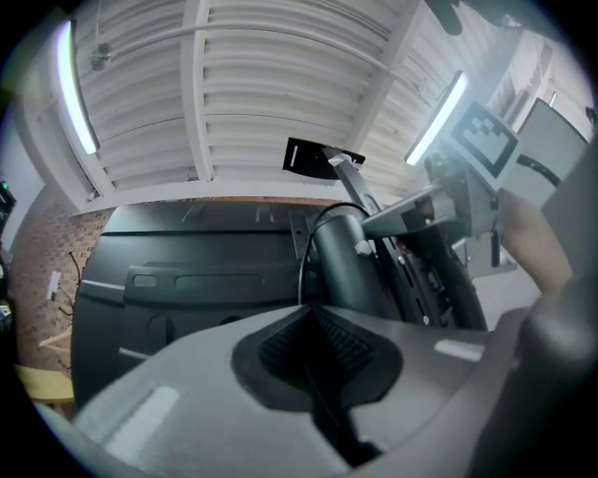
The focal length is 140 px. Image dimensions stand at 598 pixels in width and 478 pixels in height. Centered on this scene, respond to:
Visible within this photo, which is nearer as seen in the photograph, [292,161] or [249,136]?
[292,161]

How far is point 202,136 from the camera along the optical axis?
88.4 centimetres

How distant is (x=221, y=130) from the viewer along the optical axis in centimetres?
97.8

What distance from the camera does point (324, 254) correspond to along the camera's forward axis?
0.429ft

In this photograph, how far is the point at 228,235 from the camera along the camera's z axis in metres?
0.230

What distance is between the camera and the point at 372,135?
125.3 cm

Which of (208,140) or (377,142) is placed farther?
(377,142)

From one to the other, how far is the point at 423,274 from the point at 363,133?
1449mm

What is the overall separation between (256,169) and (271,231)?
145.2 cm

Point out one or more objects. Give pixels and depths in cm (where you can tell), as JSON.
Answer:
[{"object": "dark pole", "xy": [348, 271], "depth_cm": 11.6}, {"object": "cable", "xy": [302, 266]}]

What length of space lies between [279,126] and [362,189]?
4.222ft

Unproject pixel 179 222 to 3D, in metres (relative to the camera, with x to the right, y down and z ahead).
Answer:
(-0.238, -0.029, 0.220)

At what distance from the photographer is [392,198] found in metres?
1.876

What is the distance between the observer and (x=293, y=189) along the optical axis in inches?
56.38

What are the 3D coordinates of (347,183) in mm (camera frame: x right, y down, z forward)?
(84, -106, 258)

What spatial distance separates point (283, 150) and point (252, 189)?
506mm

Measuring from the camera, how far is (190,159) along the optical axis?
1.096m

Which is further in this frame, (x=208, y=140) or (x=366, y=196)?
(x=208, y=140)
